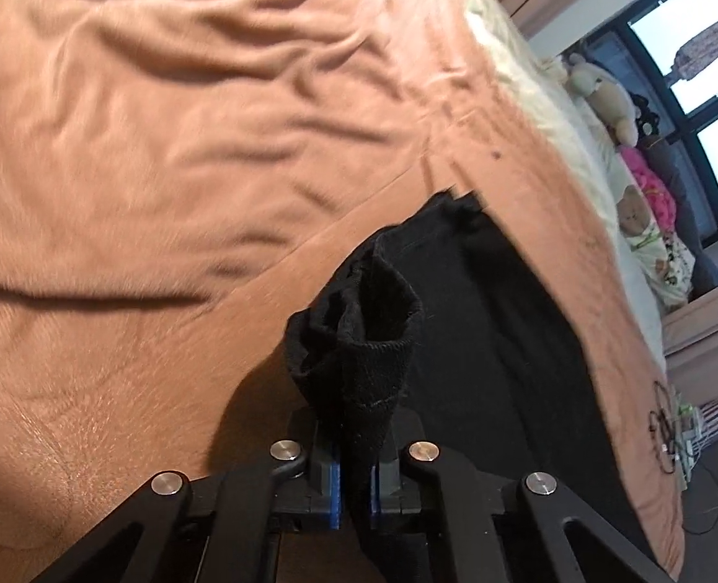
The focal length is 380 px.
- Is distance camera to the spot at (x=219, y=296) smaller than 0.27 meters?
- yes
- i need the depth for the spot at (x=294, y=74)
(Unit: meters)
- About 0.227 meters.
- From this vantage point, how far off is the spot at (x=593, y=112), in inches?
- Somewhere near 42.4 inches.
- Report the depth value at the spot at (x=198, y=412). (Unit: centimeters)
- I'd estimate 12.6 centimeters.
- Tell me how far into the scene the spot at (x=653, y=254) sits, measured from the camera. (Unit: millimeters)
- Maybe 1218 millimeters.
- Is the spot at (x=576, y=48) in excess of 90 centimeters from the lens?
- yes
